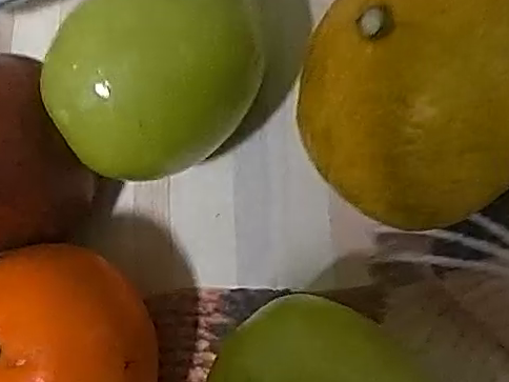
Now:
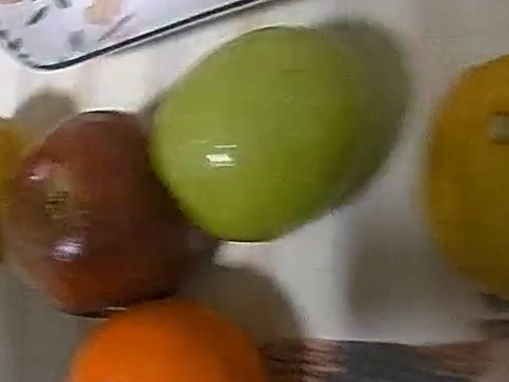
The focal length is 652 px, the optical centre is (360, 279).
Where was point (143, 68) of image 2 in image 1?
[55, 18]
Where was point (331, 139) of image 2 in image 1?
[213, 66]
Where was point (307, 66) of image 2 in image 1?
out of view
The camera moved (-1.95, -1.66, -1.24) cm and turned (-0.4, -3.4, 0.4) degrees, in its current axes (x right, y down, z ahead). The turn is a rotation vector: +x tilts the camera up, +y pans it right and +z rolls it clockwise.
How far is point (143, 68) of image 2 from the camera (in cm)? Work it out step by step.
In image 1: (55, 18)
Lens distortion: too large to triangulate
Depth by eye ≈ 23.0 cm
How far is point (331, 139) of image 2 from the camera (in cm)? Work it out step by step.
In image 1: (213, 66)
Lens distortion: too large to triangulate
Depth by eye ≈ 16.1 cm
